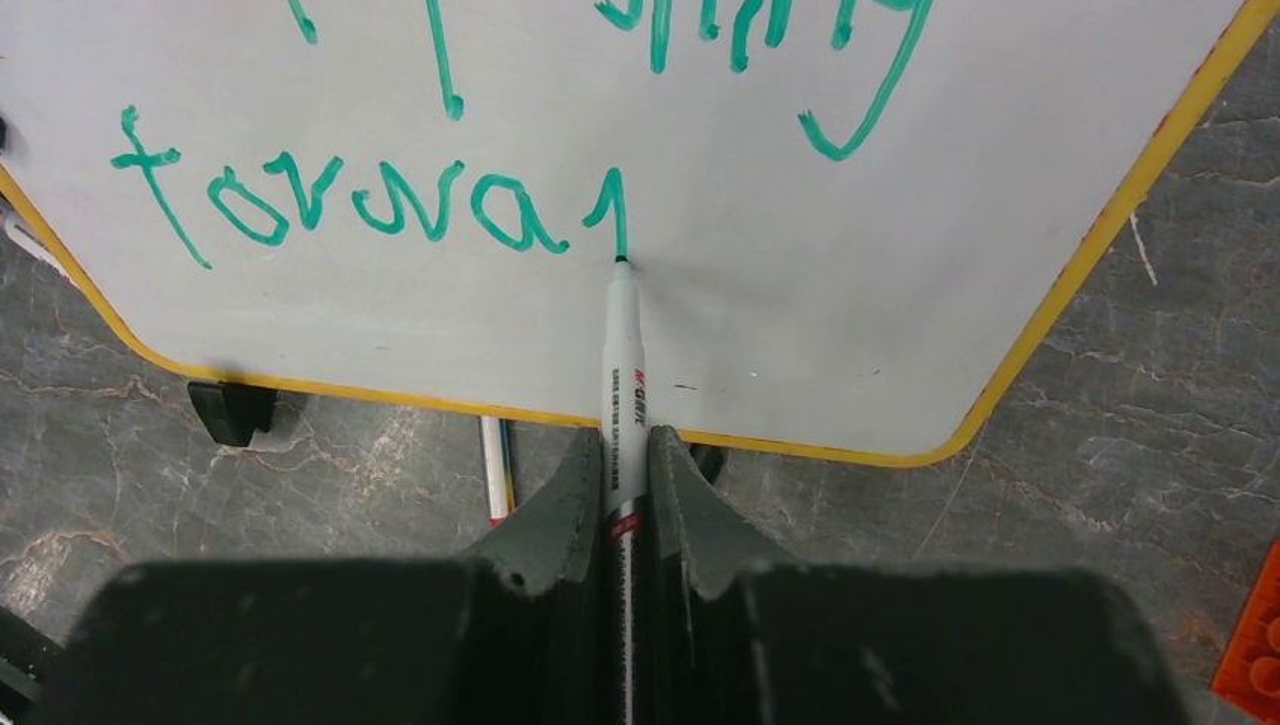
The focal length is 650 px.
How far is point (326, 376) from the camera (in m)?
0.23
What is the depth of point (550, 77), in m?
0.14
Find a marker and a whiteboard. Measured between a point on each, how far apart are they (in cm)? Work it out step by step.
Marker: at (624, 416), depth: about 13.9 cm
Whiteboard: at (859, 157), depth: about 14.3 cm
Difference in the image plane: about 7.7 cm
Depth difference = 14.3 - 13.9 = 0.4 cm
Total distance = sqrt(difference in the image plane^2 + depth difference^2) = sqrt(7.7^2 + 0.4^2) = 7.7 cm
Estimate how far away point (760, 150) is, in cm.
14.5
